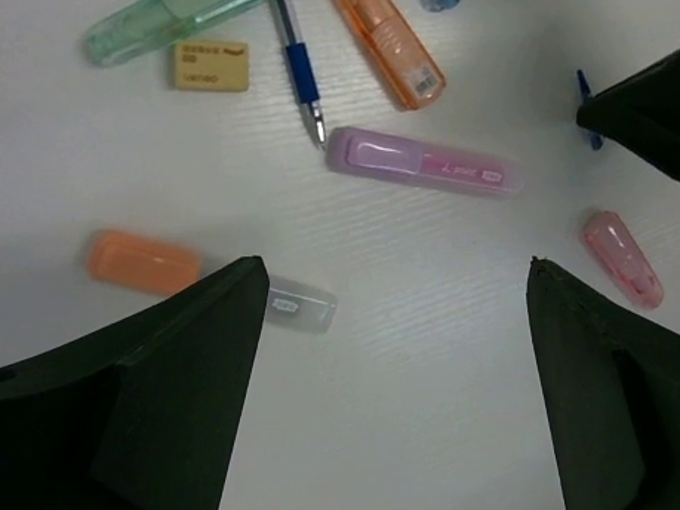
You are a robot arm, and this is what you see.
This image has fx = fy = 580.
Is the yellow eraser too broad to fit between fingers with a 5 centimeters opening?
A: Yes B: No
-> B
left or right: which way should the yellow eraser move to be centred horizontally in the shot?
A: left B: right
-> B
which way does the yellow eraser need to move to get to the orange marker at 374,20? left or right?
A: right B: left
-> A
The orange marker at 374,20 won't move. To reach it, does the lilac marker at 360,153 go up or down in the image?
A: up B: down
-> A
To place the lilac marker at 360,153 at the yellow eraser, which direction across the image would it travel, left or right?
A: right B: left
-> B
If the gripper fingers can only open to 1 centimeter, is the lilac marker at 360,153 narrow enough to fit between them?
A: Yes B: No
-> B
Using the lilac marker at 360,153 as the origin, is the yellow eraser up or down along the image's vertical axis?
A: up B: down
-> A
